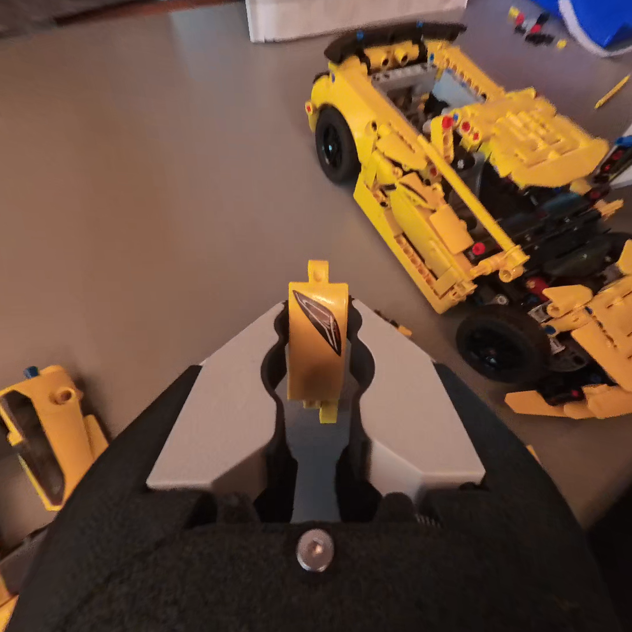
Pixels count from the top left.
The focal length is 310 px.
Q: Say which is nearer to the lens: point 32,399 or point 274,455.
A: point 274,455
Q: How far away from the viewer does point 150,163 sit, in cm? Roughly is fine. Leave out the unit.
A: 22
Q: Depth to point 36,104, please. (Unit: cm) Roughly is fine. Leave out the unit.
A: 24
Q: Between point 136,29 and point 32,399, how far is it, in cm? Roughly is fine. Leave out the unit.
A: 33
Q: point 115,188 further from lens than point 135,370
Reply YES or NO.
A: YES
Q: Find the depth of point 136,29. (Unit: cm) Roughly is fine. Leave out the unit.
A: 29
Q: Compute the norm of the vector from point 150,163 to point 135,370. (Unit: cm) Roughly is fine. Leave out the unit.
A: 15
